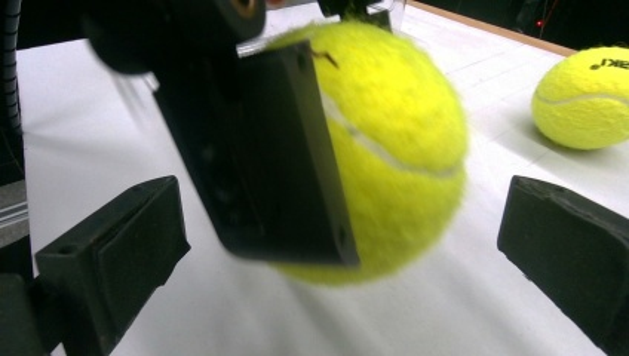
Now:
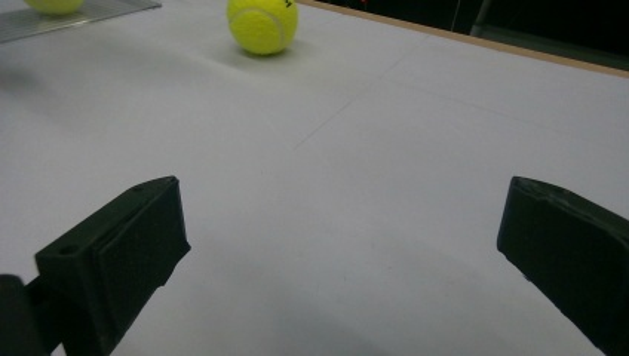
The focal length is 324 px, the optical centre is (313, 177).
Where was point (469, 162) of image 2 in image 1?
out of view
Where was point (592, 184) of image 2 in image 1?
out of view
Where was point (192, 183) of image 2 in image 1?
out of view
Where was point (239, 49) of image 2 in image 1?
[527, 130]
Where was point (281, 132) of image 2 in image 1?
out of view
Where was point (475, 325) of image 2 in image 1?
out of view
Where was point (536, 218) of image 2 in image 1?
on the gripper
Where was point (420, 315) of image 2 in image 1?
out of view
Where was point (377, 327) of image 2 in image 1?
out of view
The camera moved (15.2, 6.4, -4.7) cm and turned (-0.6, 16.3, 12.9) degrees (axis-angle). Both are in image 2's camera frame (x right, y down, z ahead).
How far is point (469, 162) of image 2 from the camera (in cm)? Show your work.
In image 1: out of view, so can't triangulate
Estimated depth ≈ 20.9 cm
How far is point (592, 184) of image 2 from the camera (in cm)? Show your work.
In image 1: out of view, so can't triangulate
Estimated depth ≈ 19.9 cm
